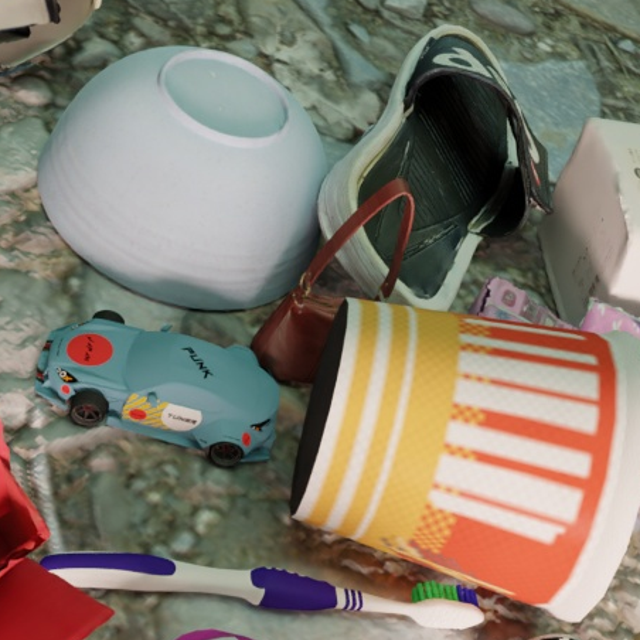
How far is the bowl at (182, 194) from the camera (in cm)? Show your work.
Edge pixels: (38, 167), (328, 167)
Real size parallel to the image plane ≈ 14.4 cm
Apparent size = 328 - 38 = 290 px
Focal length ≈ 1300 px
Distance = focal length × real size / apparent size = 1300 × 14.4 / 290 = 64.6 cm
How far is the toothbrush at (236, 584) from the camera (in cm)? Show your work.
Edge pixels: (40, 559), (482, 610)
Real size parallel to the image plane ≈ 17.7 cm
Apparent size = √((482 - 40)² + (610 - 559)²) = 445 px
Distance = focal length × real size / apparent size = 1300 × 17.7 / 445 = 51.7 cm
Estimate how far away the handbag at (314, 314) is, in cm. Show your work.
Edge pixels: (415, 202), (264, 369)
Real size parallel to the image plane ≈ 10.0 cm
Apparent size = √((415 - 264)² + (369 - 202)²) = 225 px
Distance = focal length × real size / apparent size = 1300 × 10.0 / 225 = 57.8 cm
